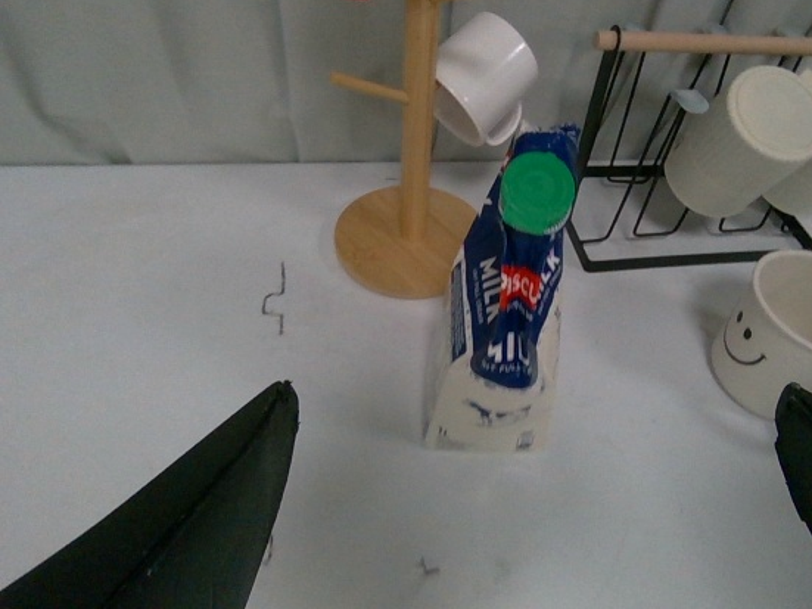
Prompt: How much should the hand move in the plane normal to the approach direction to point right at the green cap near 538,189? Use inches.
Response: right 0.7 in / down 0.9 in

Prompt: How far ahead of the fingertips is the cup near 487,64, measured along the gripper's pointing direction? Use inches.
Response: 13.0 in

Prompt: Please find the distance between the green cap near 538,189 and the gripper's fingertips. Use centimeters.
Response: 14.3 cm

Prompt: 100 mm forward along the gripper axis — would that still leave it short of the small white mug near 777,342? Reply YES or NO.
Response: YES

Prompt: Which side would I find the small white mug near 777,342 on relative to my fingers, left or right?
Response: right

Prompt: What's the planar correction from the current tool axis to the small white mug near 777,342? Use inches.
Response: right 7.1 in / down 6.0 in

